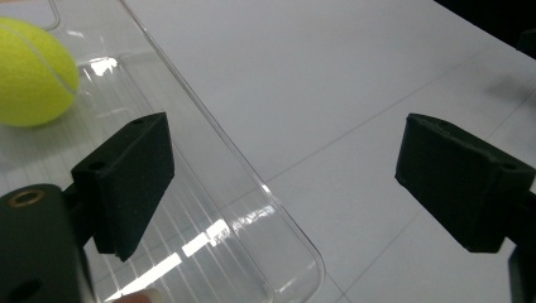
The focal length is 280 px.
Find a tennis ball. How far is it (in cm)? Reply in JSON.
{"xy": [34, 72], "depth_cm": 16.1}
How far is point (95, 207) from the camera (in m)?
0.066
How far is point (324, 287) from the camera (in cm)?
17.4
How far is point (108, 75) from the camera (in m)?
0.239
